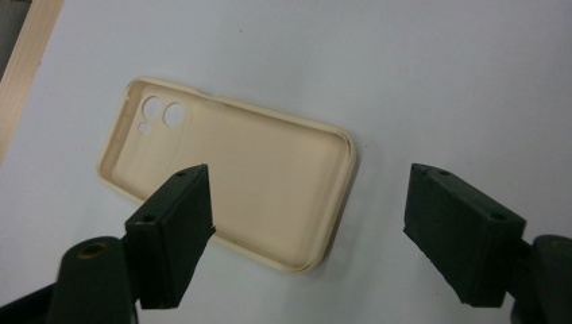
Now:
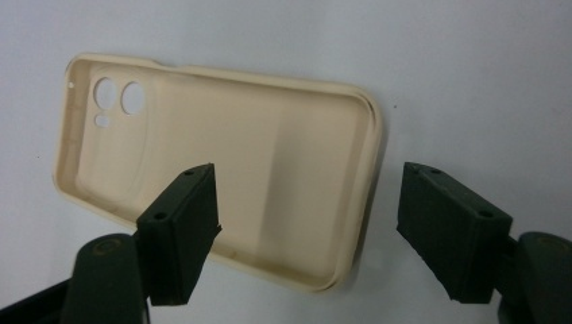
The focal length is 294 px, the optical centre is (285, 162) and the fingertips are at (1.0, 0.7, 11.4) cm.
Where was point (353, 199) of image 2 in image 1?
[329, 207]
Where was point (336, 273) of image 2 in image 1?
[309, 260]
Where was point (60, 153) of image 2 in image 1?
[106, 148]
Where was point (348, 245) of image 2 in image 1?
[321, 241]
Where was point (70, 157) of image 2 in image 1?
[113, 152]
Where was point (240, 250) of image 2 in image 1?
[238, 238]
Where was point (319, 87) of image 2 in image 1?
[314, 124]
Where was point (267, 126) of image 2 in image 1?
[272, 148]
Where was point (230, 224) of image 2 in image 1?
[229, 217]
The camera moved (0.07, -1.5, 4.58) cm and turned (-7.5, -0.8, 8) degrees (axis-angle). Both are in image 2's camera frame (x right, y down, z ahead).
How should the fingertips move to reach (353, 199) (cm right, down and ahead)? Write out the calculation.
Same point in image 1: (329, 207)
Lens distortion: small
Corrected for the turn = (329, 207) rotated by (7.5, 0.8, -8) degrees = (336, 162)
Shift in y = 162 − 199 = -37 px
Pixels from centre = 162 − 162 = 0 px
Depth = (focal length × move down − pixels from centre × move ahead) ÷ shift = (294 × (-1.5) − 0 × 4.58) ÷ (-37) = (-441 − 0) ÷ (-37) = -441 ÷ (-37) = 11.9 cm
Right of the camera = (x − centre x) × depth ÷ focal length = (353 − 285) × 11.9 ÷ 294 = 2.8 cm
Down from the camera = (y − centre y) × depth ÷ focal length = (199 − 162) × 11.9 ÷ 294 = 1.5 cm
Offset = (right, down, depth) − fingertips = (2.8, 1.5, 11.9) − (1.0, 0.7, 11.4) = (1.8, 0.8, 0.5) cm
If I closed now, would that point be between the fingertips? yes
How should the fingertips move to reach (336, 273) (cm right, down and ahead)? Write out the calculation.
Same point in image 1: (309, 260)
Lens distortion: small
Corrected for the turn = (309, 260) rotated by (7.5, 0.8, -8) degrees = (323, 215)
Shift in y = 215 − 273 = -58 px
Pixels from centre = 215 − 162 = 53 px
Depth = (focal length × move down − pixels from centre × move ahead) ÷ shift = (294 × (-1.5) − 53 × 4.58) ÷ (-58) = (-441 − 242.74) ÷ (-58) = -683.74 ÷ (-58) = 11.8 cm
Right of the camera = (x − centre x) × depth ÷ focal length = (336 − 285) × 11.8 ÷ 294 = 2.0 cm
Down from the camera = (y − centre y) × depth ÷ focal length = (273 − 162) × 11.8 ÷ 294 = 4.5 cm
Offset = (right, down, depth) − fingertips = (2.0, 4.5, 11.8) − (1.0, 0.7, 11.4) = (1.0, 3.8, 0.4) cm
If I closed now, would that point be between the fingertips? no
